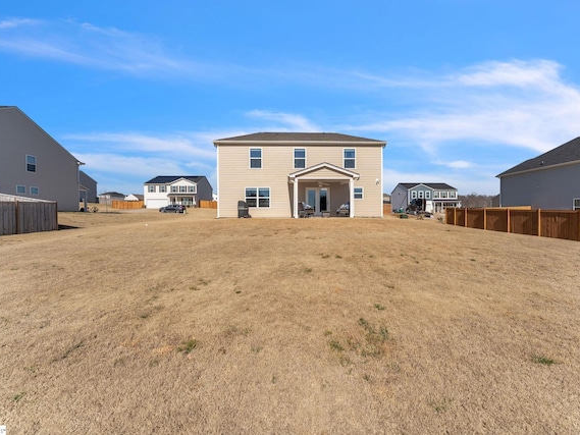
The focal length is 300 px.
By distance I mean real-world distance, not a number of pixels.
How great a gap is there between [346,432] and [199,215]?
37093 mm

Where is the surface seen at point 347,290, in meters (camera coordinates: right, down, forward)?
(1.13, 1.45, 5.79)

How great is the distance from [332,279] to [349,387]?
314 cm

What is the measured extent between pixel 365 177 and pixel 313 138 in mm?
4952

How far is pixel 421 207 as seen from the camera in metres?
43.9

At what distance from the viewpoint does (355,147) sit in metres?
21.3

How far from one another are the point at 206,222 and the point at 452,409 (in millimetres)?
14957

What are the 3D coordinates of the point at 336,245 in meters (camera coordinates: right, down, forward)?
(1.55, 0.90, 9.63)

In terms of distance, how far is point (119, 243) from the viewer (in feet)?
34.1

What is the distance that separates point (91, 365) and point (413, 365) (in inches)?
158

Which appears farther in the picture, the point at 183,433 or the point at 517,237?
the point at 517,237

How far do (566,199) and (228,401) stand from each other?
89.7 feet

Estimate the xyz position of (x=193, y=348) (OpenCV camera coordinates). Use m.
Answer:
(-1.30, 1.77, 4.06)

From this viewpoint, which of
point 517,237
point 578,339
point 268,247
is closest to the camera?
point 578,339

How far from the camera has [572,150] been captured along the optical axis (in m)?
21.2

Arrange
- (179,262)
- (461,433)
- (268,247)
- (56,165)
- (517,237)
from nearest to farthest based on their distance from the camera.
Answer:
(461,433)
(179,262)
(268,247)
(517,237)
(56,165)

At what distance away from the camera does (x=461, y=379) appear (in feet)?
11.1

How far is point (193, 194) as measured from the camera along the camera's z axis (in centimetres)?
6645

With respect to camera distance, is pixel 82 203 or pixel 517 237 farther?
pixel 82 203

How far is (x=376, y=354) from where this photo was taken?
12.7 ft

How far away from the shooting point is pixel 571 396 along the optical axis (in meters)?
3.06

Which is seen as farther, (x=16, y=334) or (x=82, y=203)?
(x=82, y=203)

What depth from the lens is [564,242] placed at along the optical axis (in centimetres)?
1135
